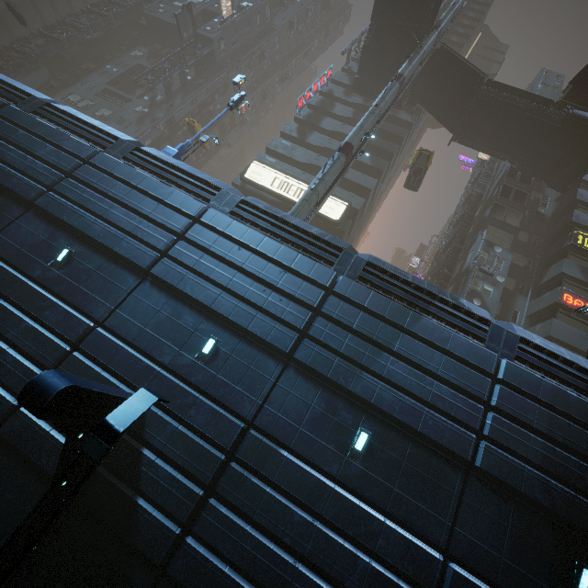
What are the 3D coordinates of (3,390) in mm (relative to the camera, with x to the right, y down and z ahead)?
(-8577, 2832, 8672)

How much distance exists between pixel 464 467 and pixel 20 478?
1221 centimetres

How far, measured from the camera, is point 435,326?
1006cm

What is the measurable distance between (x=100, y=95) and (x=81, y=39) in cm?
917

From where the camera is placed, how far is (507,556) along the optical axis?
7582 millimetres

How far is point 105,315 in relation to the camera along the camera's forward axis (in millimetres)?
9953

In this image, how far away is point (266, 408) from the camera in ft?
29.2

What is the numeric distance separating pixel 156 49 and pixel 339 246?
166 ft

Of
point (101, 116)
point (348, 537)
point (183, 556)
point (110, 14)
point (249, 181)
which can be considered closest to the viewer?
point (183, 556)

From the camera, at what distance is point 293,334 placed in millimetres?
9719

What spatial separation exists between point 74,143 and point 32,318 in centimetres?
835

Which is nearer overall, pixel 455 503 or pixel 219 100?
pixel 455 503

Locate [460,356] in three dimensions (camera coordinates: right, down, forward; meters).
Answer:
(5.46, 2.06, 9.63)

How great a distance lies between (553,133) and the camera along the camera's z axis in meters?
25.4

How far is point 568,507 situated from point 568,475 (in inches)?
31.6

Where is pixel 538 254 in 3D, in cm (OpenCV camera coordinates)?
(2272, -362, 2728)

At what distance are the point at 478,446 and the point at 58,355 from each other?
13.0m

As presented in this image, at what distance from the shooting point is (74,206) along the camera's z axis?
1172 centimetres

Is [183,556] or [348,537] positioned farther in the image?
[348,537]

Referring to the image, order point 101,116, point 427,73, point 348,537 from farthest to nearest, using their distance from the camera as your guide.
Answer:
point 101,116
point 427,73
point 348,537

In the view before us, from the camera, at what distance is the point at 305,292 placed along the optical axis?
10.4 metres

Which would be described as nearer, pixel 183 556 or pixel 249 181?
pixel 183 556

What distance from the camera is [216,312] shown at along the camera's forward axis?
32.8 ft
